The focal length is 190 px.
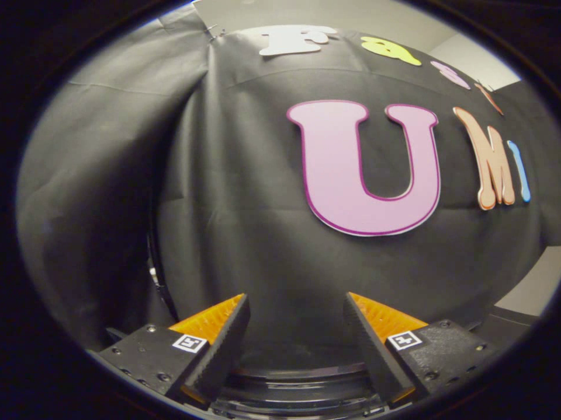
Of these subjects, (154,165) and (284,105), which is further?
(284,105)

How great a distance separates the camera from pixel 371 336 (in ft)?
0.213

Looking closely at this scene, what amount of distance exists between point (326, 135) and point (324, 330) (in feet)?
1.328

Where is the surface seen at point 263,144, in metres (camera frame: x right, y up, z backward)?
(-0.031, 0.131, -0.319)

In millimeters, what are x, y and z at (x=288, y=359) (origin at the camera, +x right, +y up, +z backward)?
(5, -368, -287)

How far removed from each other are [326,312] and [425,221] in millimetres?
258

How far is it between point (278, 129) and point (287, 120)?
0.025m

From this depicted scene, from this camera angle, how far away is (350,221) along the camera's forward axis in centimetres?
28.9

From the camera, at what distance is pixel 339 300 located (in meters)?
0.284

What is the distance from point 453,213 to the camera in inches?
10.08

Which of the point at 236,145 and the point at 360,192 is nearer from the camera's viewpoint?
the point at 360,192

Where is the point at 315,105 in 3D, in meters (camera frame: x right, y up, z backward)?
(0.058, 0.222, -0.298)

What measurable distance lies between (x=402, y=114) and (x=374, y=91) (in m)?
0.083

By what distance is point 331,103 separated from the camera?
0.959 ft

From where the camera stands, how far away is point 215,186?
1.042 ft

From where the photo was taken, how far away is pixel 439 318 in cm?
24.0

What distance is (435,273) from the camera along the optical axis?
0.848 feet

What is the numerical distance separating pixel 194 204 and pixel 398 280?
38.1 centimetres

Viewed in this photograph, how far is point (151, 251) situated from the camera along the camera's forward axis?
0.917 ft

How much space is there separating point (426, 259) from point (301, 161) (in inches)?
12.05
